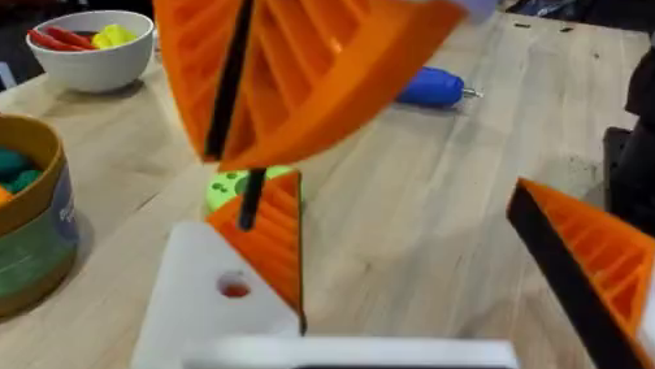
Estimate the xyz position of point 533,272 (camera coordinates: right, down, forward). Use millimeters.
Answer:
(161, 69, 388)

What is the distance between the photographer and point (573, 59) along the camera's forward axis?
73.5cm

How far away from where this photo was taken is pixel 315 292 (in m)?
0.358

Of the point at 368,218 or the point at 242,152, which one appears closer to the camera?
the point at 242,152

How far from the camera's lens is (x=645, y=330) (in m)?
0.137

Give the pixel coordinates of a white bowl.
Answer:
[90,48]

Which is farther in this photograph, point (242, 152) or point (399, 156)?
point (399, 156)

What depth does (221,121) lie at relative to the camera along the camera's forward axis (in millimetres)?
136

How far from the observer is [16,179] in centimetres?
34.9

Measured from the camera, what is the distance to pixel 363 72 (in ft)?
0.337

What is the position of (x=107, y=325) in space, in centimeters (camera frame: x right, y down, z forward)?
(-15.5, 9.9, 32.5)

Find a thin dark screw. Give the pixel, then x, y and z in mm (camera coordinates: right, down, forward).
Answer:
(251, 198), at (-20, 4, 125)

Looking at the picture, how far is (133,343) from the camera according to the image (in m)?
0.315

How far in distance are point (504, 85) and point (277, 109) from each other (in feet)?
1.961

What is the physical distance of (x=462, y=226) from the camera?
1.399 feet

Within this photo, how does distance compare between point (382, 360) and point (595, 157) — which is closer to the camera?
point (382, 360)

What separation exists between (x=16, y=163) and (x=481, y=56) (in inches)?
24.81

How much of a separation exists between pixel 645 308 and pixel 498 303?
0.227 meters

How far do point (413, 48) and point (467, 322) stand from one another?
0.937 ft
